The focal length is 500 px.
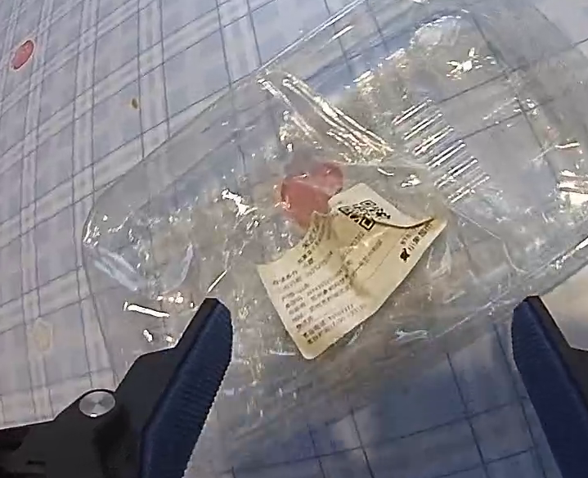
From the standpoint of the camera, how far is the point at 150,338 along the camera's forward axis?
195 mm

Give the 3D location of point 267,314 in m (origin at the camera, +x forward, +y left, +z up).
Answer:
(0.168, 0.009, -0.025)

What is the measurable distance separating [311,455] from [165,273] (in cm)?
8.9

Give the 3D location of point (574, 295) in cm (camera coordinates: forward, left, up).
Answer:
(12.9, -8.0, -1.9)

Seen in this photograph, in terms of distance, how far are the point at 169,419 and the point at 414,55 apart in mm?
143

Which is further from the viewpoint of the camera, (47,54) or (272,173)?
(47,54)

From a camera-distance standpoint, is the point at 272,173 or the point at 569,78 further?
the point at 272,173

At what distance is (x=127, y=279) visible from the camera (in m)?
0.21

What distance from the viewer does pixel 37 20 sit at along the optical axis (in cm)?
31.5

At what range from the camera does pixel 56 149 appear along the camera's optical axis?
256mm

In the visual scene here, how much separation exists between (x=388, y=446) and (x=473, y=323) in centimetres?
4.6

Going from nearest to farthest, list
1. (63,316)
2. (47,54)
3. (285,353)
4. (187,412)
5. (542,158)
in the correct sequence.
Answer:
(187,412), (542,158), (285,353), (63,316), (47,54)

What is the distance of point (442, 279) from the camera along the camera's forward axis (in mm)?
142

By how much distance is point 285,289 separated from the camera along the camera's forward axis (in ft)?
0.53

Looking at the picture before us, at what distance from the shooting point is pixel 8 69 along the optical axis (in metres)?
0.32

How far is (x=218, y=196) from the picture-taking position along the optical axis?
7.53 inches

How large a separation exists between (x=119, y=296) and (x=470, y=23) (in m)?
0.18

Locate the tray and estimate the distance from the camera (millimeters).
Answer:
(452, 153), 150 millimeters
